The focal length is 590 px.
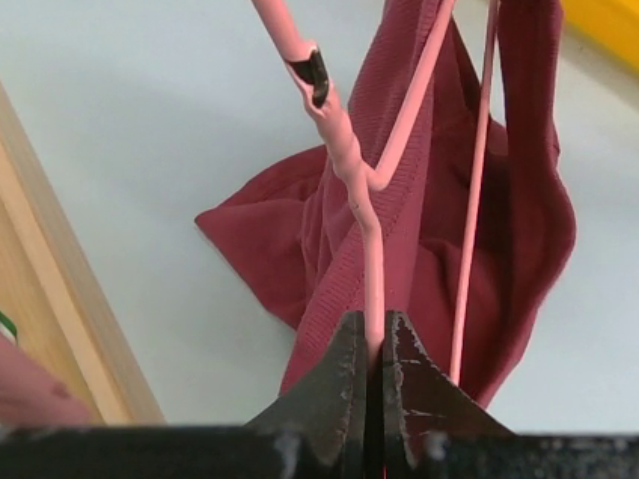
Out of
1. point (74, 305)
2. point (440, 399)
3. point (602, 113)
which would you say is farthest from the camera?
point (602, 113)

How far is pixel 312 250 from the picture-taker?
397mm

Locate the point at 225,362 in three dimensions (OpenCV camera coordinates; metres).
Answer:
(-0.063, 0.084, 0.407)

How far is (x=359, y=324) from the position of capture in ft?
0.432

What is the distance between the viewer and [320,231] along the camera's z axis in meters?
0.394

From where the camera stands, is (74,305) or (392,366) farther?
(74,305)

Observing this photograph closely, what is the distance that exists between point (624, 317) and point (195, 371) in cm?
29.9

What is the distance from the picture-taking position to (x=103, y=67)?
0.482 metres

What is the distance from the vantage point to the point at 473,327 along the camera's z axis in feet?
1.238

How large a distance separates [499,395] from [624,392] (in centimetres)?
8.6

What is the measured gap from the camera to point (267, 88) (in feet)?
1.520

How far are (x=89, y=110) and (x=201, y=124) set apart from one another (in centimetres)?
8.8

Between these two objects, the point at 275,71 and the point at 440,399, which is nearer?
the point at 440,399

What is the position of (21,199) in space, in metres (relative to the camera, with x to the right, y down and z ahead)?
(-0.190, -0.025, 0.400)

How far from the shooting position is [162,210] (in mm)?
443

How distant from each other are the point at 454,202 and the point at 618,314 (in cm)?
14.1

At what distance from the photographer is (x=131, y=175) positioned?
1.489 feet

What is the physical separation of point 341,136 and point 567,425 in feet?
1.125

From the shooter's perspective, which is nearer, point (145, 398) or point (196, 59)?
point (145, 398)

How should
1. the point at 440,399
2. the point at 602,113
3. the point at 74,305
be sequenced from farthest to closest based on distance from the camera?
the point at 602,113, the point at 74,305, the point at 440,399

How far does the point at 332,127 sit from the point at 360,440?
0.054 meters

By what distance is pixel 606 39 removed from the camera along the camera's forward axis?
17.15 inches

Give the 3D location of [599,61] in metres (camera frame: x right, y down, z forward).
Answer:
(0.220, -0.141, 0.445)
